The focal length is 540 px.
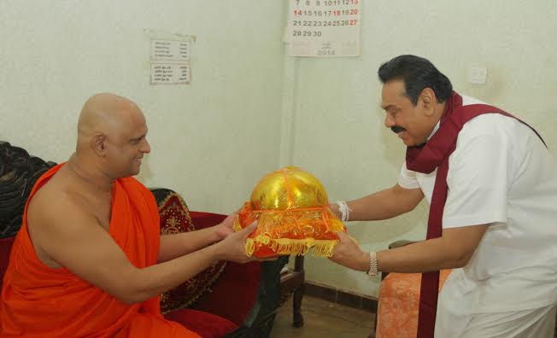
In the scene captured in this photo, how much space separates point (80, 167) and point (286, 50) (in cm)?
254

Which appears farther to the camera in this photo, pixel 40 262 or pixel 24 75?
pixel 24 75

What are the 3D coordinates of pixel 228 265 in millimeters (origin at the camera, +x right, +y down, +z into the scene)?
(-288, 559, 3113)

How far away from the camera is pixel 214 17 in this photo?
3543 mm

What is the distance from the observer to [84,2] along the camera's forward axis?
2713mm

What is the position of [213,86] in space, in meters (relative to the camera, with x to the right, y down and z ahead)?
(-0.44, -0.55, 3.62)

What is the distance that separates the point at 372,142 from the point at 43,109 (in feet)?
7.53

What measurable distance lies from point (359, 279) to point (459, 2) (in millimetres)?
2152

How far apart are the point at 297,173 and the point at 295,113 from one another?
2.07 meters

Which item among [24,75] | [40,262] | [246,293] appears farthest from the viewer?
[246,293]

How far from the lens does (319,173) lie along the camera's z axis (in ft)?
14.1

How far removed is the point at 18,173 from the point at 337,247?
1.39 meters

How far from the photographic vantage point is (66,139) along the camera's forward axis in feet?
9.06

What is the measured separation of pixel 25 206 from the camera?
7.20ft

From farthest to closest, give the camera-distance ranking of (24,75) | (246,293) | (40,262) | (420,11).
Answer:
(420,11) > (246,293) > (24,75) > (40,262)

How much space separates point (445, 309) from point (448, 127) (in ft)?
2.59

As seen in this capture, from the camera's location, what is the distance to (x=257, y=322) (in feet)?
8.54

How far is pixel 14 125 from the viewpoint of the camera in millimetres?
2486

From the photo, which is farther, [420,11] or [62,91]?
[420,11]

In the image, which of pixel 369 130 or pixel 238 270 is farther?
pixel 369 130

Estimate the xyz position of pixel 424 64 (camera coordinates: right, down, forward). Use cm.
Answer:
(59, -42, 218)

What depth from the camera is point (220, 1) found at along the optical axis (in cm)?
357

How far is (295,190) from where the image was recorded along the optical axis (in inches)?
86.9
